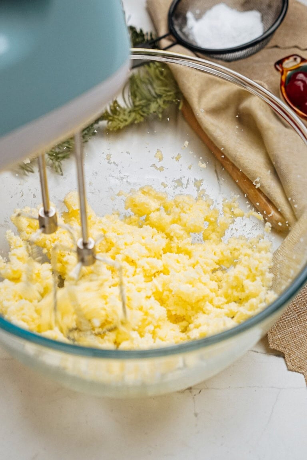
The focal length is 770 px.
Compute the real length of the white powdered sugar. Measure in centimetres. A rough figure will do. 8
What is the depth value of the white powdered sugar? Measure in centimetres. A rough figure will do. 81
